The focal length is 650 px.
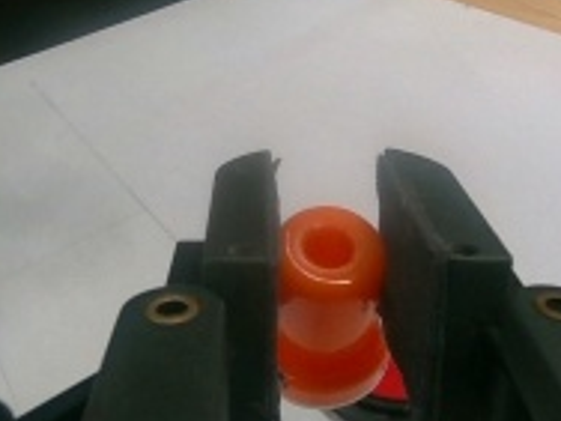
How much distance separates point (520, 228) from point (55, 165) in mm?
257

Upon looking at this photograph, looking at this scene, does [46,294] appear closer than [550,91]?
Yes

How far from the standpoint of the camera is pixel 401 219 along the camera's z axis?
0.289 feet

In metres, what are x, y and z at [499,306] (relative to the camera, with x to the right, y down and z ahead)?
(0.025, 0.011, 0.074)

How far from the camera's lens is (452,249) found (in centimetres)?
7.5

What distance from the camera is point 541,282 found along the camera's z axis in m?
0.268

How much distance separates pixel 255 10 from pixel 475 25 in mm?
175

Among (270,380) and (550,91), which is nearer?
(270,380)

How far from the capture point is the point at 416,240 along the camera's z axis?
81 millimetres

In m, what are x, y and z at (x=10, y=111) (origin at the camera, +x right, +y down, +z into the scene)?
(-0.184, -0.068, 0.436)

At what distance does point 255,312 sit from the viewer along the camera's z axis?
76mm

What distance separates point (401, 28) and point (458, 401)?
426 mm

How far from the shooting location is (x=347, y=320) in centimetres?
9.5

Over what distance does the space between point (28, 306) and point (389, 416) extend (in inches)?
6.65

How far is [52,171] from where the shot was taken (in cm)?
37.6

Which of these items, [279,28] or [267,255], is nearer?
[267,255]

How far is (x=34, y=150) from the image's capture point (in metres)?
0.395

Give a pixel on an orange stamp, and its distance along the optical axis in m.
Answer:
(329, 306), 0.093 m
